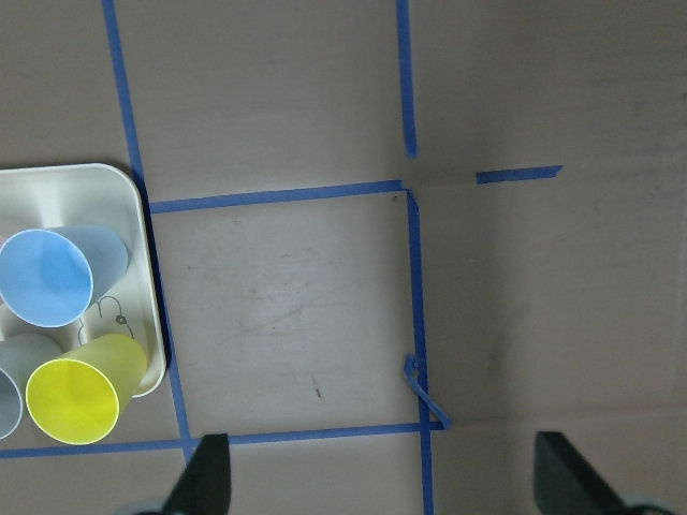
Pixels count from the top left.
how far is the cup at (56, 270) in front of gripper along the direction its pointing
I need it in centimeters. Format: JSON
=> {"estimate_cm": 27.4}
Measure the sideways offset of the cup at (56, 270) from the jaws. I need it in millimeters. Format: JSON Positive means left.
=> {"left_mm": 265}
